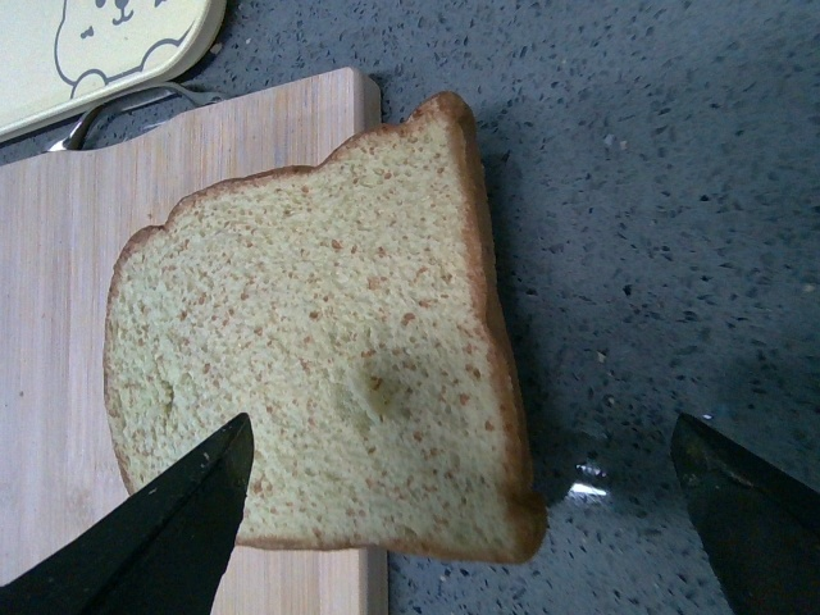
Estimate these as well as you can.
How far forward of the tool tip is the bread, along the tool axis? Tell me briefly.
4.8 cm.

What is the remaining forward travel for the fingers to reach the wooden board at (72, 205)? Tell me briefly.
Looks like 13.8 cm.

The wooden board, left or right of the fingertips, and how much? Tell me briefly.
Should be 15.6 cm left.

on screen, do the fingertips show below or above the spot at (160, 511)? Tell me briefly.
In the image, the fingertips are above the spot at (160, 511).

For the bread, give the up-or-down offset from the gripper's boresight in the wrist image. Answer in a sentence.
Jog 0.2 cm up.

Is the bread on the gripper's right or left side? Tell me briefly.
Left, judging by the image.

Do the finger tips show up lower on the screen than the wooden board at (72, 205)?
Yes.

